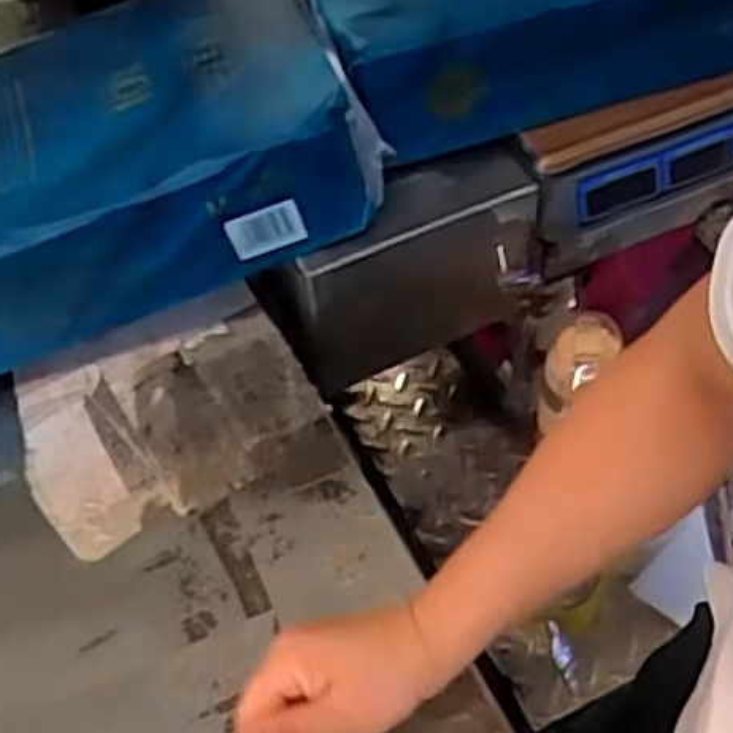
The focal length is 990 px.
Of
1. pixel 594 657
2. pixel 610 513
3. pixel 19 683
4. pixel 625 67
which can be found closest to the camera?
pixel 610 513

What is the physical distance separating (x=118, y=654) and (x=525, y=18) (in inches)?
20.70

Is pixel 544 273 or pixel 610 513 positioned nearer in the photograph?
pixel 610 513

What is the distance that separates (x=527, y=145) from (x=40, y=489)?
1.506ft

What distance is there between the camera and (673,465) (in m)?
0.446

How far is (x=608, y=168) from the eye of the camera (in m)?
0.806

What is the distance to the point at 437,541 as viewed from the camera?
0.982 m

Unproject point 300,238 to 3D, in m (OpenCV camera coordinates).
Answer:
(-0.047, -0.093, 0.731)

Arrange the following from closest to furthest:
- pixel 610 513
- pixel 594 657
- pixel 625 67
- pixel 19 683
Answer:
pixel 610 513
pixel 19 683
pixel 625 67
pixel 594 657

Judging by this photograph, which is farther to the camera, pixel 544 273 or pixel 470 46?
pixel 544 273

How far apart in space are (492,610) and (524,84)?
456 mm

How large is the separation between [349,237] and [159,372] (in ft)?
0.584

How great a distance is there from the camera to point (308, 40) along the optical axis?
715 mm

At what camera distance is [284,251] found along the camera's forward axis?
736mm

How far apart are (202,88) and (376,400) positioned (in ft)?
1.530

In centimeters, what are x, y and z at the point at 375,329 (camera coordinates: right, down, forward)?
(0.8, -3.2, 86.4)

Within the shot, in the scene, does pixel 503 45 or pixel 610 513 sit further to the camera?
pixel 503 45

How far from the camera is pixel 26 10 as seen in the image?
1.016 m

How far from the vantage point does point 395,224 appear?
75.3cm

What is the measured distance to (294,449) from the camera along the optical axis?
718 mm

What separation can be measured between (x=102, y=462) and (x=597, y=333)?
16.50 inches

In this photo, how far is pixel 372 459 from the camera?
104.9cm

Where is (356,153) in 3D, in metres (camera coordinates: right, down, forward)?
(-0.007, -0.151, 0.709)
